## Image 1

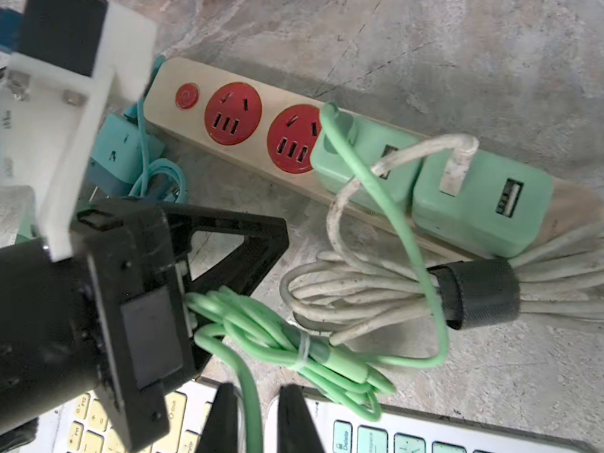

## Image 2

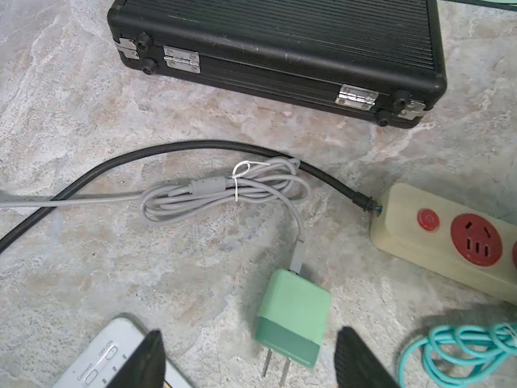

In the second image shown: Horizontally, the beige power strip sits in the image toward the right.
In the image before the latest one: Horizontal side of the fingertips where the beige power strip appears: left
